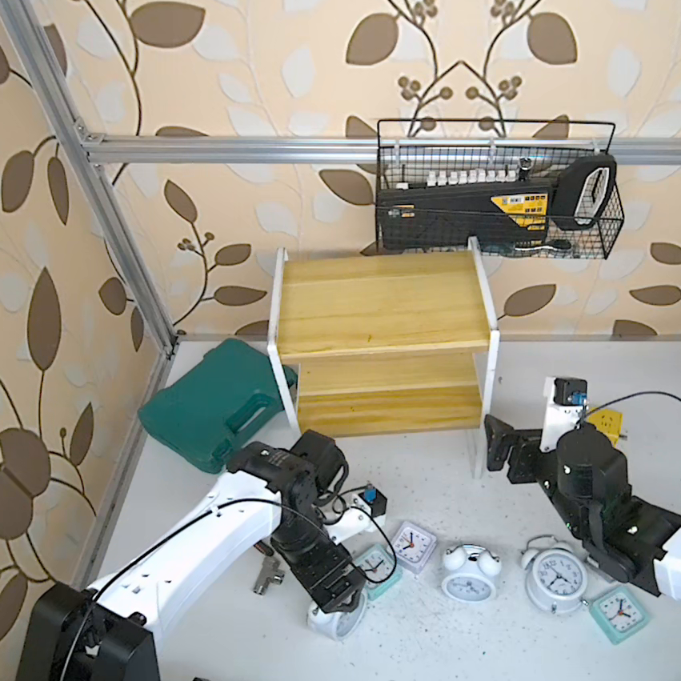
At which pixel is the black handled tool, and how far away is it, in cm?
(573, 176), 85.2 cm
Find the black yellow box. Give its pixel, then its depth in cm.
(438, 214), 84.6 cm
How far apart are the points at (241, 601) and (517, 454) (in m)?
0.480
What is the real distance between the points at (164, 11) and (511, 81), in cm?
49.3
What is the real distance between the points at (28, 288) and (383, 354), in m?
0.530
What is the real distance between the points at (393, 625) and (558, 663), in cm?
24.2
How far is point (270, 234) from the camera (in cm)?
107.5
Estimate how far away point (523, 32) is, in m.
0.820
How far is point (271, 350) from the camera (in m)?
0.736
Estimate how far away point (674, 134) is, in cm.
92.6
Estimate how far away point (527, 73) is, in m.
0.859
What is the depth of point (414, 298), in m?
0.812
